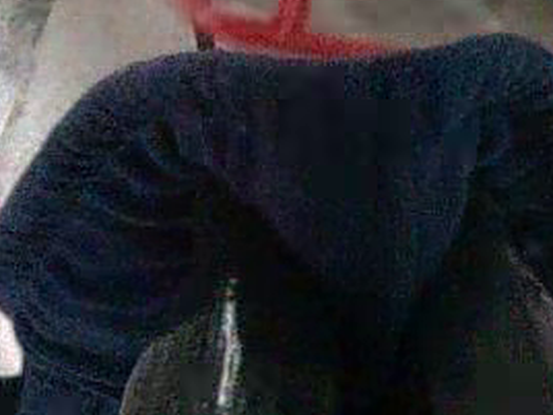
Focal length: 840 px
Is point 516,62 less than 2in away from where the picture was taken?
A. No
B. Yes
A
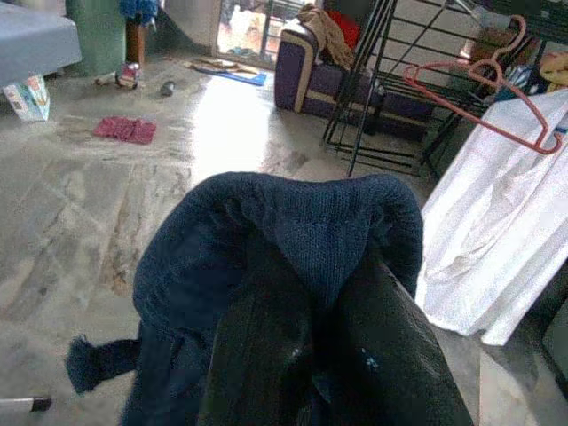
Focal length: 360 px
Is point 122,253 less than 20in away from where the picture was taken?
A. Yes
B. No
B
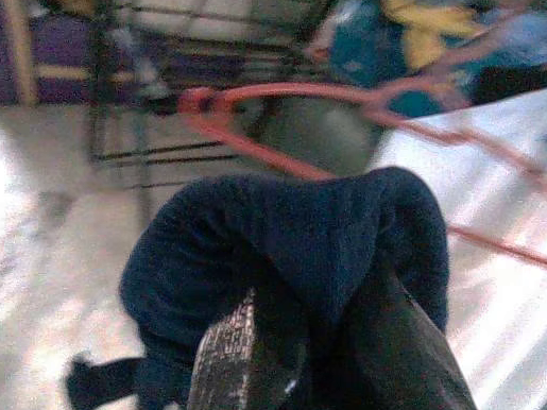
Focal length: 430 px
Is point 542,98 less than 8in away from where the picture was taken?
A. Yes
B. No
B
